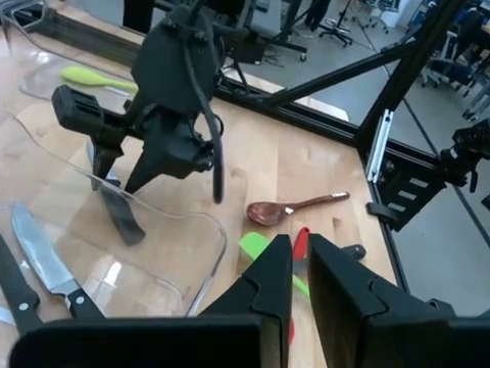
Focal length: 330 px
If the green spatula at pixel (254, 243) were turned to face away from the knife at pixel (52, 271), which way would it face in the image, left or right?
right
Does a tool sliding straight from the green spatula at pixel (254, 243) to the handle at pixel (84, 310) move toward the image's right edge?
no
